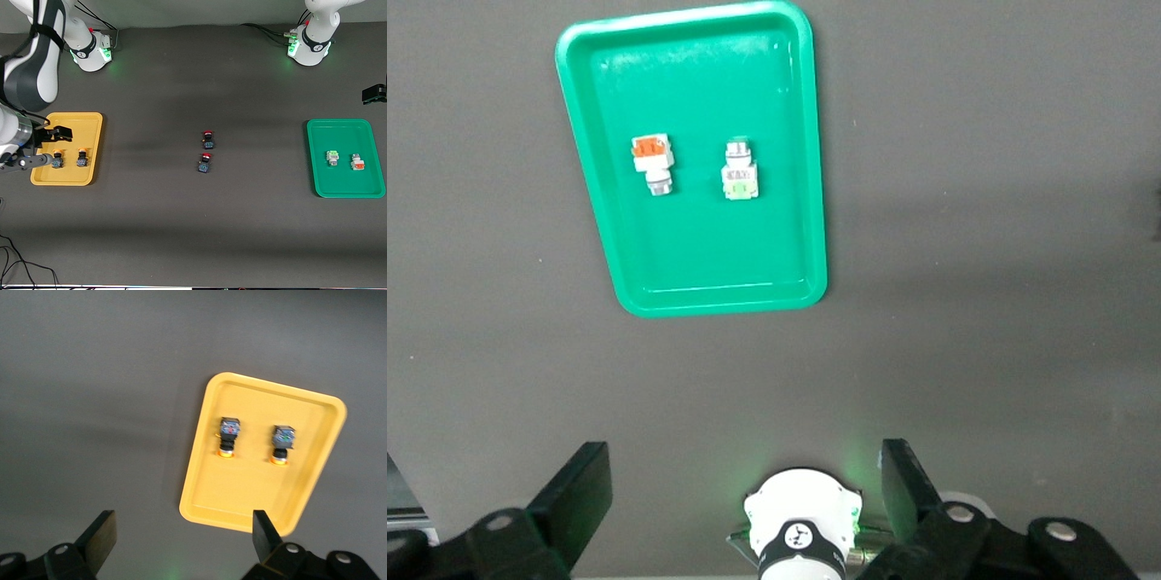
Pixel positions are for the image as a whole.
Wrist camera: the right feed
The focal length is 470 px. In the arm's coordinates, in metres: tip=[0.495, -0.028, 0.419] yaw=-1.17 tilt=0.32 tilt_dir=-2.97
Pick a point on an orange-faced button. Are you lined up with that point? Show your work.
Orange-faced button: pixel (651, 160)
Going straight down, the gripper lands at: (795, 208)
Error right in the picture ~ -0.156 m
Error up in the picture ~ 0.060 m
Picture right, in the arm's axes = (cos(yaw), sin(yaw)) = (cos(-1.17), sin(-1.17)) = (0.390, -0.921)
Picture up, in the arm's axes = (-sin(yaw), cos(yaw)) = (0.921, 0.390)
Move = error right * picture right + error up * picture up = -0.156 * (0.390, -0.921) + 0.060 * (0.921, 0.390) = (-0.006, 0.167) m
Goal = tip + move = (0.495, -0.028) + (-0.006, 0.167) = (0.489, 0.139) m
Length of the move = sqrt((-0.006)**2 + 0.167**2) = 0.167 m
Lined up (within 0.02 m)? 0.167 >= 0.02, so no
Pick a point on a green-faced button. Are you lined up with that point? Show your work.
Green-faced button: pixel (739, 175)
Going straight down, the gripper lands at: (795, 208)
Error right in the picture ~ -0.059 m
Error up in the picture ~ 0.042 m
Picture right, in the arm's axes = (cos(yaw), sin(yaw)) = (cos(-1.17), sin(-1.17)) = (0.390, -0.921)
Picture up, in the arm's axes = (-sin(yaw), cos(yaw)) = (0.921, 0.390)
Move = error right * picture right + error up * picture up = -0.059 * (0.390, -0.921) + 0.042 * (0.921, 0.390) = (0.016, 0.071) m
Goal = tip + move = (0.495, -0.028) + (0.016, 0.071) = (0.511, 0.043) m
Length of the move = sqrt(0.016**2 + 0.071**2) = 0.073 m
Lined up (within 0.02 m)? 0.073 >= 0.02, so no
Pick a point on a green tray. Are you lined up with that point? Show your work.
Green tray: pixel (703, 253)
Going straight down, the gripper lands at: (795, 208)
Error right in the picture ~ -0.115 m
Error up in the picture ~ -0.058 m
Picture right, in the arm's axes = (cos(yaw), sin(yaw)) = (cos(-1.17), sin(-1.17)) = (0.390, -0.921)
Picture up, in the arm's axes = (-sin(yaw), cos(yaw)) = (0.921, 0.390)
Move = error right * picture right + error up * picture up = -0.115 * (0.390, -0.921) + (-0.058) * (0.921, 0.390) = (-0.098, 0.083) m
Goal = tip + move = (0.495, -0.028) + (-0.098, 0.083) = (0.397, 0.055) m
Length of the move = sqrt((-0.098)**2 + 0.083**2) = 0.128 m
Lined up (within 0.02 m)? 0.128 >= 0.02, so no
